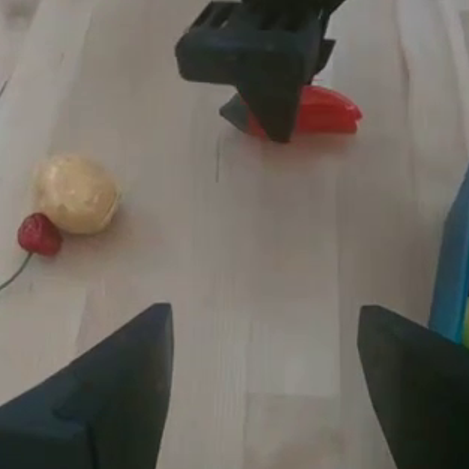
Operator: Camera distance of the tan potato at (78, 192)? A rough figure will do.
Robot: 267 millimeters
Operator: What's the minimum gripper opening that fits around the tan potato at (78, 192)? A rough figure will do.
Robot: 47 millimeters
